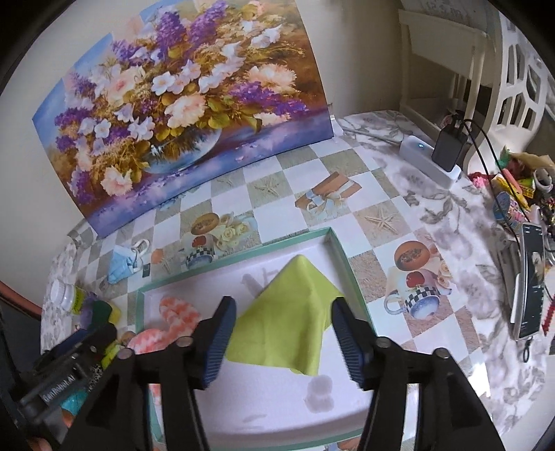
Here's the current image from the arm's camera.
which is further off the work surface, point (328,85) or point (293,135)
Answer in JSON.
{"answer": "point (328,85)"}

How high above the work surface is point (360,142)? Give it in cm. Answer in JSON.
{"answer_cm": 0.0}

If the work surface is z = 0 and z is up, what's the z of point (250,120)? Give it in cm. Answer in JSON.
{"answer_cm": 7.6}

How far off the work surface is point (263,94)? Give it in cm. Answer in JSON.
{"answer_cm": 11.3}

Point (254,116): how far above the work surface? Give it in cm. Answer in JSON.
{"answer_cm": 8.1}

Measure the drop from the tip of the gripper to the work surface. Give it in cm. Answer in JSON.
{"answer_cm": 11.5}

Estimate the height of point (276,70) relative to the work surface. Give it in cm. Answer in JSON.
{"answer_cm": 14.7}

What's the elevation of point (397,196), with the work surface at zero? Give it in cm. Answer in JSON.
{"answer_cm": 0.0}

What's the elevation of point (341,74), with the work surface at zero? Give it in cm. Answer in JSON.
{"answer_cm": 8.9}

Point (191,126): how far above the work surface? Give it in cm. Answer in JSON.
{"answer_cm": 10.6}

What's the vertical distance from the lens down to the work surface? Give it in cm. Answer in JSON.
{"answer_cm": 24.4}

